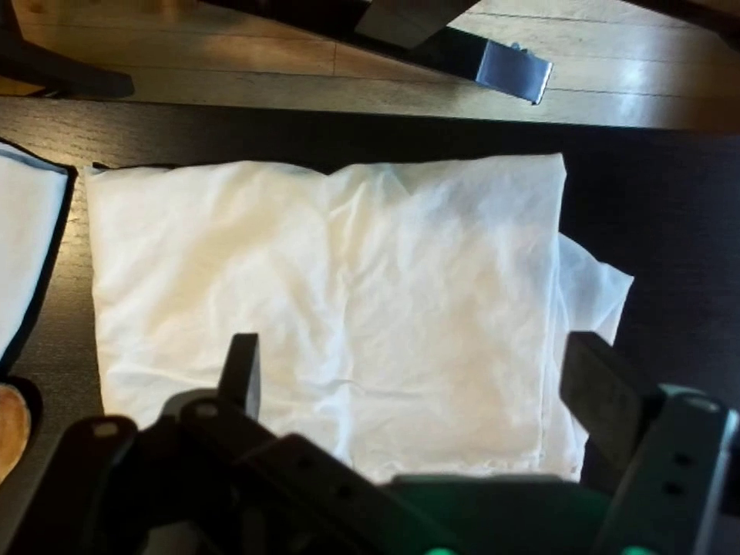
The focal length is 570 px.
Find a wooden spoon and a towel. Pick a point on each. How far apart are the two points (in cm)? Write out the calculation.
Wooden spoon: at (8, 415), depth ≈ 41.1 cm
Towel: at (408, 284), depth ≈ 39.6 cm
Gap across the image ≈ 30.4 cm
Depth gap = 41.1 − 39.6 = 1.5 cm
Total distance = √(gap across the image² + depth gap²) = √(30.4² + 1.5²) = 30.4 cm
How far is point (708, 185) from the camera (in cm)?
41.7
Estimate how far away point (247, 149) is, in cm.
39.1
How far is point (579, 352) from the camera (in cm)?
15.0
